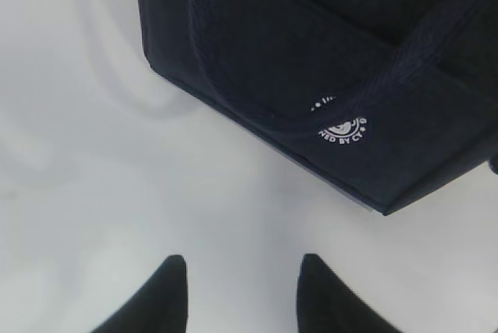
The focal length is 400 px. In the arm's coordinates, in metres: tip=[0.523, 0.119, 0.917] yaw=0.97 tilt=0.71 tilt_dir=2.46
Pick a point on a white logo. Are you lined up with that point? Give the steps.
White logo: at (349, 132)
Where the gripper would land if lowered vertically: (222, 310)
Gap right in the picture ≈ 0.069 m
Gap up in the picture ≈ 0.099 m
Picture right, in the arm's axes = (cos(yaw), sin(yaw)) = (cos(0.97), sin(0.97)) = (0.565, 0.825)
Picture up, in the arm's axes = (-sin(yaw), cos(yaw)) = (-0.825, 0.565)
Move = gap right × picture right + gap up × picture up = 0.069 × (0.565, 0.825) + 0.099 × (-0.825, 0.565) = (-0.043, 0.113) m
New position = tip + move = (0.523, 0.119) + (-0.043, 0.113) = (0.480, 0.232) m
Distance to move = √((-0.043)² + 0.113²) = 0.121 m
Lined up (within 0.02 m)? 0.121 ≥ 0.02, so no
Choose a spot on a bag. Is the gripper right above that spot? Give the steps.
Bag: at (372, 87)
Where the gripper would land if lowered vertically: (222, 310)
Gap right in the picture ≈ 0.061 m
Gap up in the picture ≈ 0.094 m
Picture right, in the arm's axes = (cos(yaw), sin(yaw)) = (cos(0.97), sin(0.97)) = (0.565, 0.825)
Picture up, in the arm's axes = (-sin(yaw), cos(yaw)) = (-0.825, 0.565)
Move = gap right × picture right + gap up × picture up = 0.061 × (0.565, 0.825) + 0.094 × (-0.825, 0.565) = (-0.043, 0.103) m
New position = tip + move = (0.523, 0.119) + (-0.043, 0.103) = (0.480, 0.222) m
Distance to move = √((-0.043)² + 0.103²) = 0.112 m
Lined up (within 0.02 m)? 0.112 ≥ 0.02, so no
